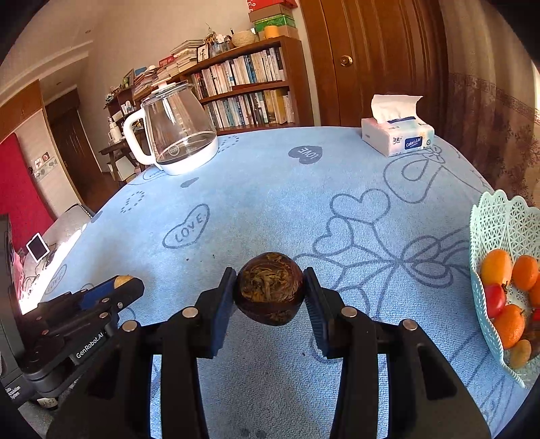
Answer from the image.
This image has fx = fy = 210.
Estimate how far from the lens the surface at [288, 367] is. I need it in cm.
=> 12.2 centimeters.
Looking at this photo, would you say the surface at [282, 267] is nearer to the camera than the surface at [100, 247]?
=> Yes.
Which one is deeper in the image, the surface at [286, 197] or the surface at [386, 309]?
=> The surface at [286, 197].
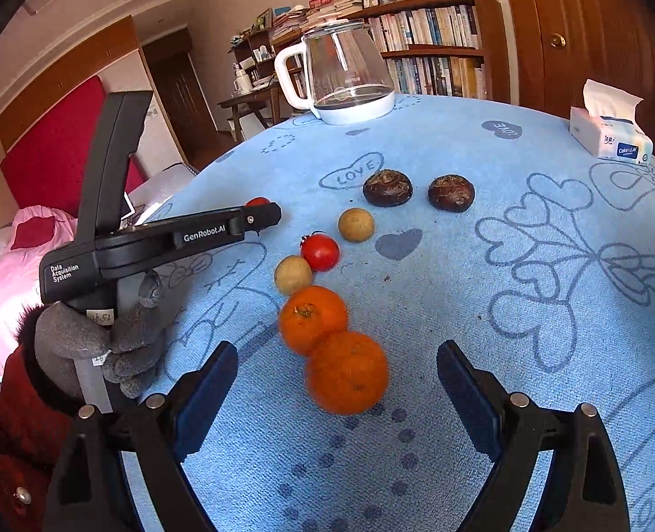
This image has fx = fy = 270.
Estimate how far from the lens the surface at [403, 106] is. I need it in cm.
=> 42.7 centimeters.
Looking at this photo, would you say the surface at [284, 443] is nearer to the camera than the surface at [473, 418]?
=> No.
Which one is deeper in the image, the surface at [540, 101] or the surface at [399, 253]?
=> The surface at [540, 101].
